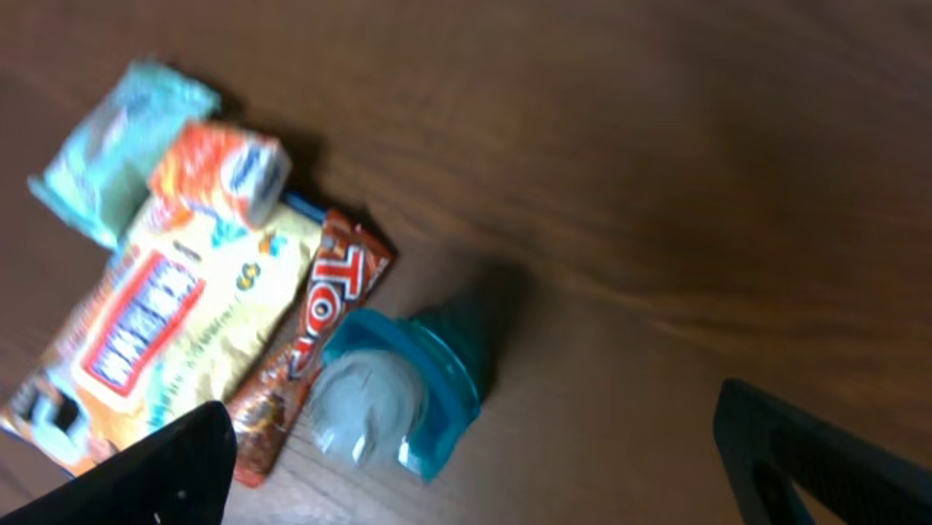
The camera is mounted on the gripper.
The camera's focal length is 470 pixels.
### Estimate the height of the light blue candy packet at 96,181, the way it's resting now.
In this pose, the height of the light blue candy packet at 96,181 is 3.7 centimeters.

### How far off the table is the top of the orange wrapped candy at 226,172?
Measured up from the table, the highest point of the orange wrapped candy at 226,172 is at 5.4 centimeters.

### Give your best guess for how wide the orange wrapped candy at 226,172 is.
Width-wise, the orange wrapped candy at 226,172 comes in at 7.1 centimeters.

